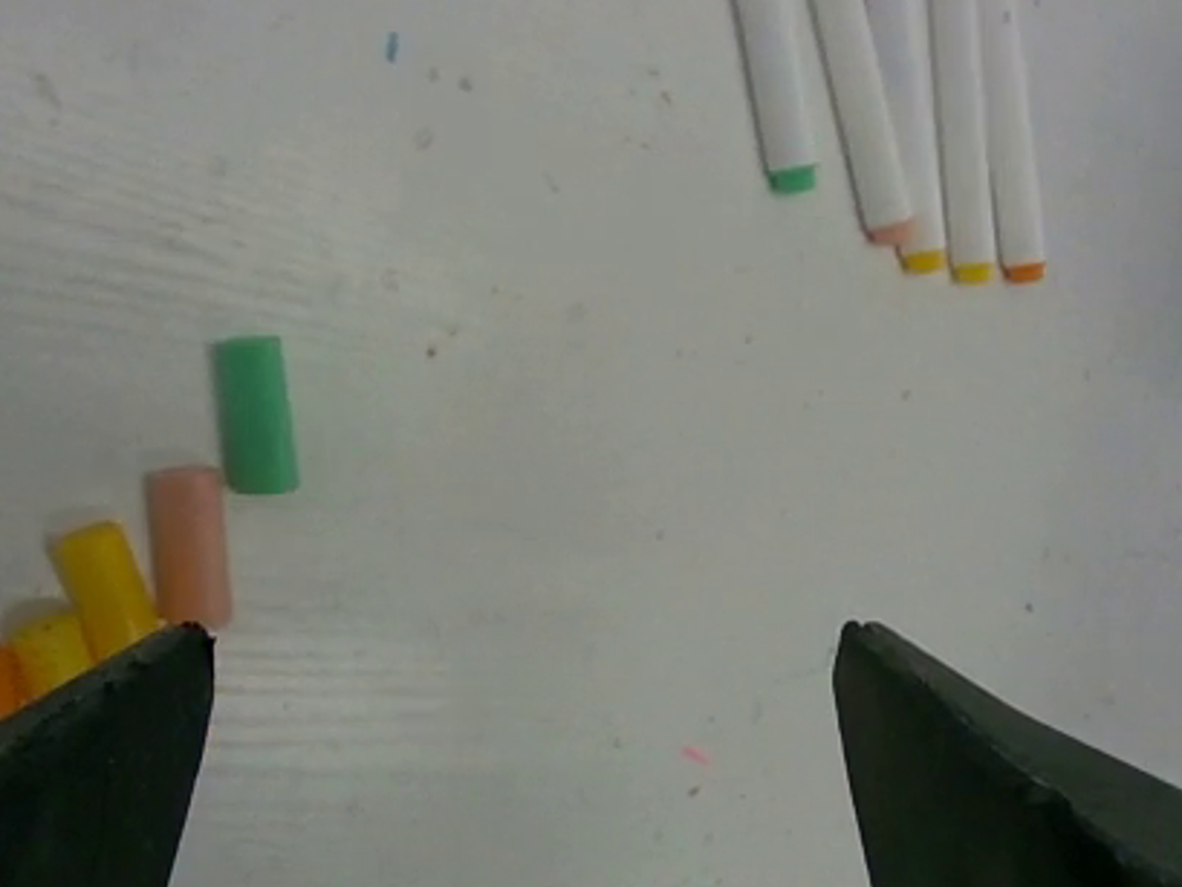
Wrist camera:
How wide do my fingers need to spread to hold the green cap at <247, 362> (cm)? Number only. 1.3
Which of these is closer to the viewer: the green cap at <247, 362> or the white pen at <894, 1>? green cap
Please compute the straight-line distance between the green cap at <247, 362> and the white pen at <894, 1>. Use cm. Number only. 20.5
